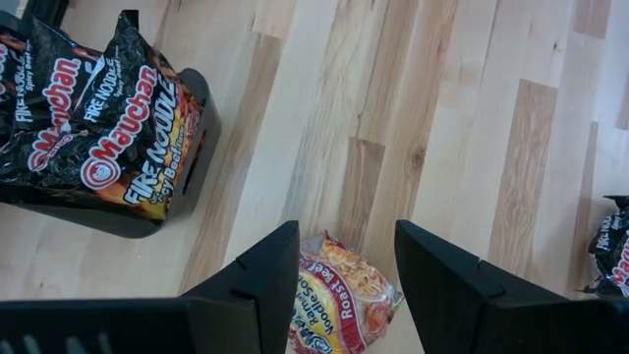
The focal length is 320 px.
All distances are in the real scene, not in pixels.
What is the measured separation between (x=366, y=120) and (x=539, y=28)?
0.235 metres

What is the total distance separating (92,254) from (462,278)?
354 mm

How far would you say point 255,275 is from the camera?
0.067 metres

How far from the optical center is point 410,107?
346mm

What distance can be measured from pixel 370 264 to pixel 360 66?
20.9 cm

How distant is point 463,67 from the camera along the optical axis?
354mm

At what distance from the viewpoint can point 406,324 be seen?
32.1 centimetres

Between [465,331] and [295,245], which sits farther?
[295,245]

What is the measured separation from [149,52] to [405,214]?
0.270 meters

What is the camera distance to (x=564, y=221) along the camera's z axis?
343mm

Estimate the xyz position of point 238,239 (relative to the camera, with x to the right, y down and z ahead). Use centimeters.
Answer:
(-8.0, 5.9, 32.0)

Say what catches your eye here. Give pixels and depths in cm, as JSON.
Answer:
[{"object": "red-orange packet", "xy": [344, 300], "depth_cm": 27.7}]

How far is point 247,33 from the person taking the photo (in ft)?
1.127

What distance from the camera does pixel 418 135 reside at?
1.126 feet

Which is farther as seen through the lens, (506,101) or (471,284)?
(506,101)

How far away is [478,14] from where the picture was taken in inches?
14.28

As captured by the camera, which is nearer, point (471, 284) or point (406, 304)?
point (471, 284)

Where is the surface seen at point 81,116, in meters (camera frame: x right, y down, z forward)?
(-0.159, -0.043, 0.212)
